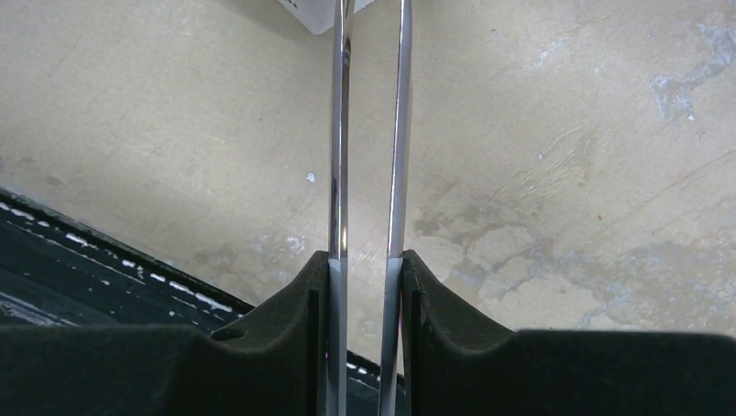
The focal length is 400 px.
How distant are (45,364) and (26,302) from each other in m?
0.307

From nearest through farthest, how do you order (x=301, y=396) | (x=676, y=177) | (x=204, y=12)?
(x=301, y=396), (x=204, y=12), (x=676, y=177)

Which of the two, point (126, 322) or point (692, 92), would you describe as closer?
point (692, 92)

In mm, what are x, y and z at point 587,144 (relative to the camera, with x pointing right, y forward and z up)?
(137, 245, 39)

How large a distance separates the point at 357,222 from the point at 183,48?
146 millimetres

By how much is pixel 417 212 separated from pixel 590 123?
119 mm

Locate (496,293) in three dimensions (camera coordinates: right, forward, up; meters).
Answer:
(0.087, 0.266, -0.058)

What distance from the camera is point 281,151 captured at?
0.245 metres

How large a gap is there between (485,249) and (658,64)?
152 millimetres

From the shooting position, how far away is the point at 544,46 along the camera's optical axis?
0.233 m

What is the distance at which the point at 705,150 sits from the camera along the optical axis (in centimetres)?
24.6

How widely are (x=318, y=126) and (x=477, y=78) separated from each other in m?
0.100

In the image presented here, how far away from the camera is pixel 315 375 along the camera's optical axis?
3.49 inches

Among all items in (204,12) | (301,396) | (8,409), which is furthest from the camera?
(204,12)

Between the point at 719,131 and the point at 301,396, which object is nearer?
the point at 301,396

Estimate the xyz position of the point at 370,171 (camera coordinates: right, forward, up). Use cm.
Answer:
(0.2, 24.8, 2.3)

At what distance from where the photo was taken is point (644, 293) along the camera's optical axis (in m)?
0.266

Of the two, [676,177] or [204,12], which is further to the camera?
[676,177]

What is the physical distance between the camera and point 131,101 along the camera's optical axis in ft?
0.782

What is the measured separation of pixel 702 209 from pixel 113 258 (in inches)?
15.25

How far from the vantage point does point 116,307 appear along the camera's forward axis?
0.263m

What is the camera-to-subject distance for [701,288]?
265 millimetres

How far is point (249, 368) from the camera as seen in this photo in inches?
1.86
